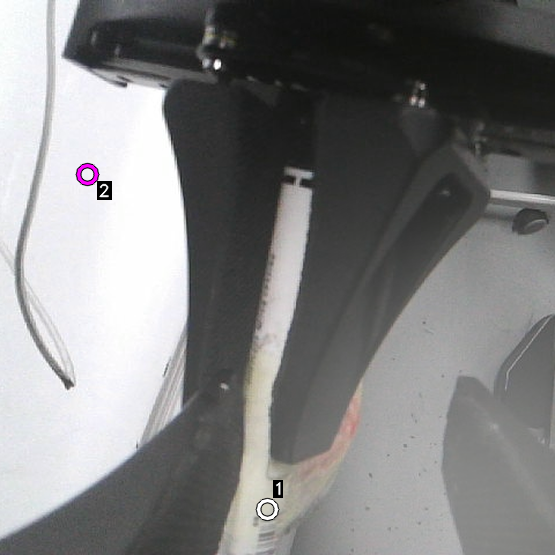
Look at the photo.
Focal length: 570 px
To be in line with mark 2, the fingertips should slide 134 mm to the left.
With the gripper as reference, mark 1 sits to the left.
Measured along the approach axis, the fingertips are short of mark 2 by 203 mm.
